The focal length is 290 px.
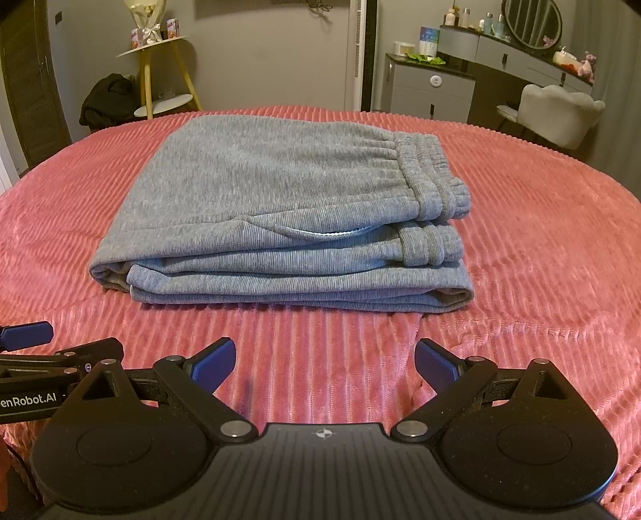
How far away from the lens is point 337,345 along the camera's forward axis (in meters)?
0.218

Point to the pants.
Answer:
(273, 192)

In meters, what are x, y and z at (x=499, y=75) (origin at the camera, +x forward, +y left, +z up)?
(1.085, -0.905, 0.997)

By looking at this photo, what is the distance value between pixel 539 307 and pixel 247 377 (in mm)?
262

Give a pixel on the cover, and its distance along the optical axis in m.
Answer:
(541, 248), 0.278 m

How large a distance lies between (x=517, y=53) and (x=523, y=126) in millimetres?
406

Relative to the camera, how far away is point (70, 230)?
312 millimetres

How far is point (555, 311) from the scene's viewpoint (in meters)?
0.222

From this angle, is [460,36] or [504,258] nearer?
[504,258]

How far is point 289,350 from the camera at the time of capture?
0.215 meters

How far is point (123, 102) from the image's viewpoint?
1.356 metres

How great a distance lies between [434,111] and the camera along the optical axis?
4.184ft

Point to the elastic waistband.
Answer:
[433,176]

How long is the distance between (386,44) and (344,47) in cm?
27.5

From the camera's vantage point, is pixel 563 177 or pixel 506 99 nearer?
pixel 563 177

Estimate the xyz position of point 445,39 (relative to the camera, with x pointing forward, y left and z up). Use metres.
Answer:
(1.152, -0.664, 1.247)

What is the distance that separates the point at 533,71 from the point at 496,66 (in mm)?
231

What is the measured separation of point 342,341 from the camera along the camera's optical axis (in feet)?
0.722

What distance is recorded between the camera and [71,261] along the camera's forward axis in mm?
273

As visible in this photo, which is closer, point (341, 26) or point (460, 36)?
point (460, 36)
